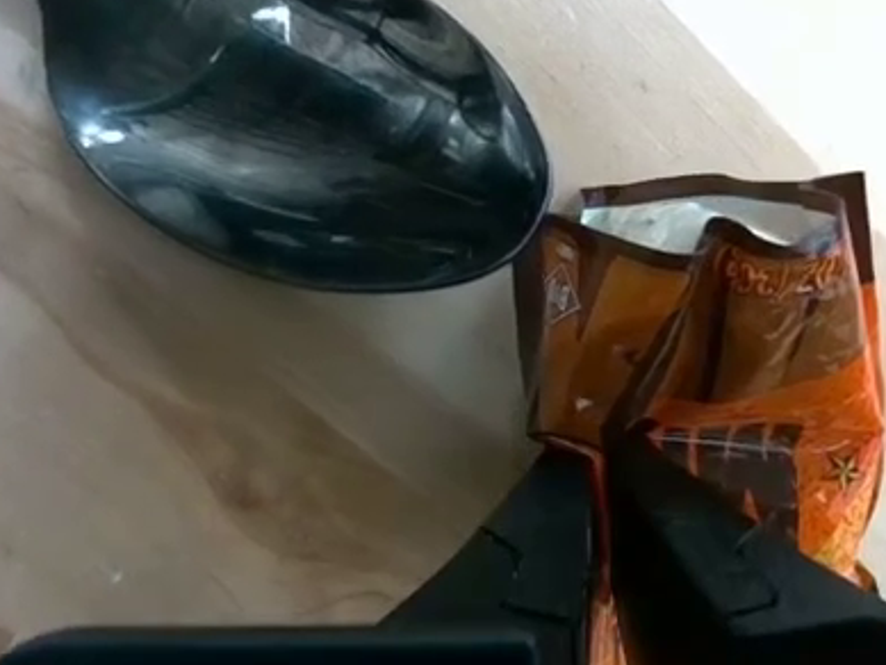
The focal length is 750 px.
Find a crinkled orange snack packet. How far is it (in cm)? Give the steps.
Position in the image: (698, 299)
Opposite edges: (532, 393), (882, 376)
Apparent size = sqrt((882 - 532)**2 + (393 - 376)**2) = 350 px
Real size ~ 4.8 cm
Depth = focal length * real size / apparent size = 750 * 4.8 / 350 = 10.3 cm
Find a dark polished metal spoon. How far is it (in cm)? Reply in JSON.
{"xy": [238, 69], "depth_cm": 9.4}
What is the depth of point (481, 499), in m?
0.113
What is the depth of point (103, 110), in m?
0.094
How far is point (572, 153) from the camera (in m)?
0.119
